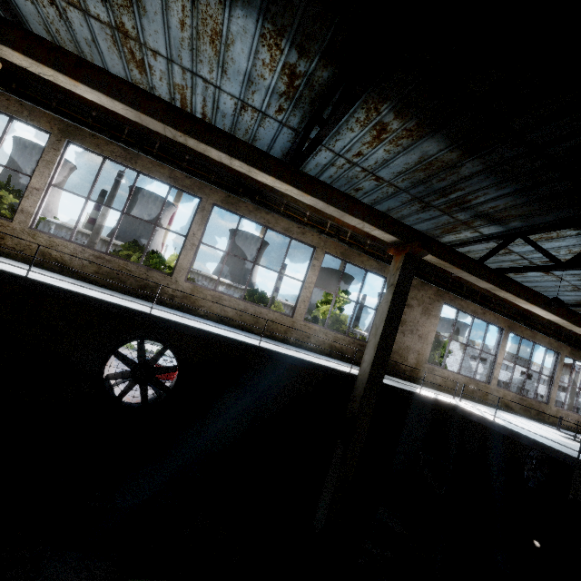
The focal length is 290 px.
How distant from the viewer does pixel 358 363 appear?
425 inches

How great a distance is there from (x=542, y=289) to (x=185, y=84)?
15.1 metres

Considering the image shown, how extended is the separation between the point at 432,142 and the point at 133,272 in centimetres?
843

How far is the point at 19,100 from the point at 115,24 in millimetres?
3792

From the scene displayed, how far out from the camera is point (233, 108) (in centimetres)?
745

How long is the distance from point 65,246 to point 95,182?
1982 millimetres

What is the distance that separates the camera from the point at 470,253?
11.2m

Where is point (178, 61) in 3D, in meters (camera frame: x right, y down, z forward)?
(-2.51, -5.14, 6.51)

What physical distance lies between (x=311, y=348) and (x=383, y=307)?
133 inches

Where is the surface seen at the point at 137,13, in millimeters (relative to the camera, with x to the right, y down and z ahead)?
(-2976, -5396, 5652)

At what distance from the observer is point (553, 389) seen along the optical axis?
14.2 meters

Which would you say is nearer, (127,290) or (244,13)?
(244,13)

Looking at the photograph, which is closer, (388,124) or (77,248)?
(388,124)

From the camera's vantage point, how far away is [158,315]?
6418 mm

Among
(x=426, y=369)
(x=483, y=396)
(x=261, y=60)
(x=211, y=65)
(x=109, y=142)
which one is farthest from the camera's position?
(x=483, y=396)

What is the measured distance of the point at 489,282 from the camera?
28.4 feet

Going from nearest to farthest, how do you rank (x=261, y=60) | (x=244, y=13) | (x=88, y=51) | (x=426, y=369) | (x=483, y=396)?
1. (x=244, y=13)
2. (x=261, y=60)
3. (x=88, y=51)
4. (x=426, y=369)
5. (x=483, y=396)

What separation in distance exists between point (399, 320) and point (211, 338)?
482cm

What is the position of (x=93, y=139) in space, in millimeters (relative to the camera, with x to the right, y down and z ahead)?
(-5507, -4215, 8102)

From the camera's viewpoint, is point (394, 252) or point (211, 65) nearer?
point (211, 65)

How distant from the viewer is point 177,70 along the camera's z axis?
679cm

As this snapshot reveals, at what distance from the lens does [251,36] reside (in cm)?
538

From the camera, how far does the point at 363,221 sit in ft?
24.0
